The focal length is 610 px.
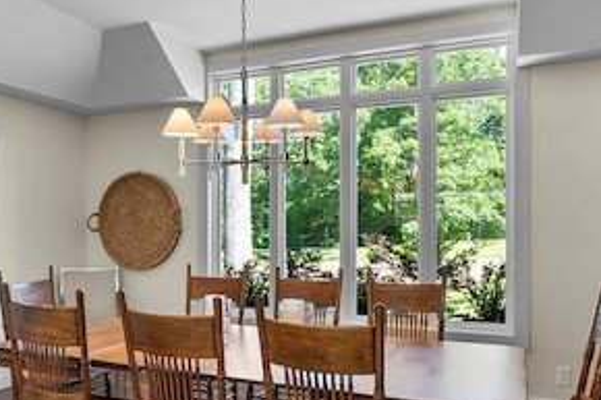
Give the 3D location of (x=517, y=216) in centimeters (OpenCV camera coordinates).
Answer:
(150, 13, 437)

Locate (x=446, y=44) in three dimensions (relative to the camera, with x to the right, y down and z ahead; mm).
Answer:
(1076, -1155, 4693)

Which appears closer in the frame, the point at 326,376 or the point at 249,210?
the point at 326,376

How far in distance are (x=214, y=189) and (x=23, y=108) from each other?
179 cm

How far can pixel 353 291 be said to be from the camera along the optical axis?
192 inches

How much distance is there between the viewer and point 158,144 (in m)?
5.45

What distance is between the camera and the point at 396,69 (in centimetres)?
489

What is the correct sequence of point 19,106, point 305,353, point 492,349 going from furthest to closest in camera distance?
1. point 19,106
2. point 492,349
3. point 305,353

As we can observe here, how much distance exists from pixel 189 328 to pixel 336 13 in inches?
122

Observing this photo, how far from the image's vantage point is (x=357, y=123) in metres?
4.97

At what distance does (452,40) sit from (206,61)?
6.96 feet

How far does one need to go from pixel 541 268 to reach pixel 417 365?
198 centimetres

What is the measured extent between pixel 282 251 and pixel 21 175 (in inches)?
92.9

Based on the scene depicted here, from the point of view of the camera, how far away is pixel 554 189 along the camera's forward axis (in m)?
4.30

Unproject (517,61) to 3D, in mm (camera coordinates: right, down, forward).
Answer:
(1436, -922, 4231)

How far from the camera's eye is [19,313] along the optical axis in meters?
2.56

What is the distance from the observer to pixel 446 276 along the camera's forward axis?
4631mm

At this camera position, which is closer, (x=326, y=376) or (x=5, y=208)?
(x=326, y=376)

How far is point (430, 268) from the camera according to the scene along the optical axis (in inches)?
184

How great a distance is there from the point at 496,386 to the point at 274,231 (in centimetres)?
298

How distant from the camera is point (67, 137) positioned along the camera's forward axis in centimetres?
561

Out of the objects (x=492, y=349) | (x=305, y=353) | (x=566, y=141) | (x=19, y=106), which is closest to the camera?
(x=305, y=353)

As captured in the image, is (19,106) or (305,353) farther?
(19,106)
